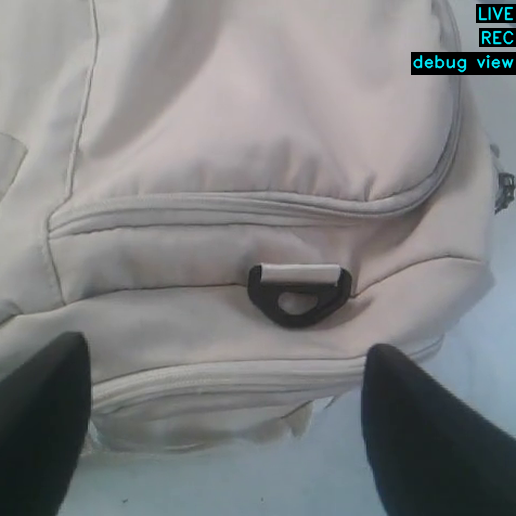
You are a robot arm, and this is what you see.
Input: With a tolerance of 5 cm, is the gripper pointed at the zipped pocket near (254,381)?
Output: no
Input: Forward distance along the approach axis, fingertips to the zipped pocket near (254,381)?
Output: In the gripper's forward direction, the gap from the tips to the zipped pocket near (254,381) measures 10.3 cm.
